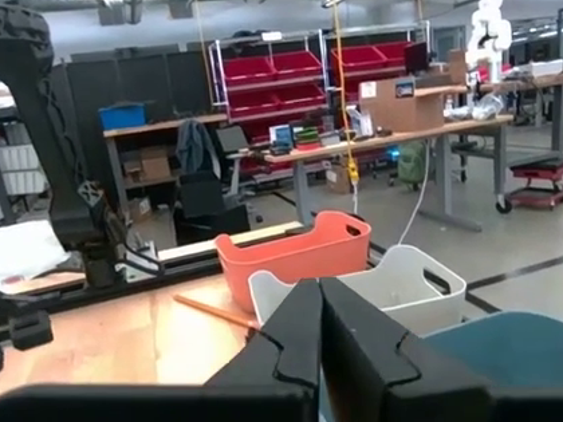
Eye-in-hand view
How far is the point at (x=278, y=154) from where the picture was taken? approx. 2.566 m
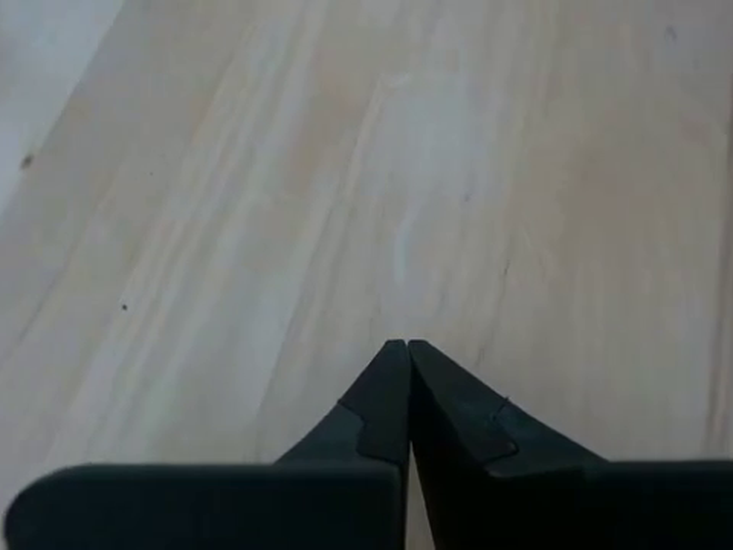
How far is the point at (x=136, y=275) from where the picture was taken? approx. 0.127 m
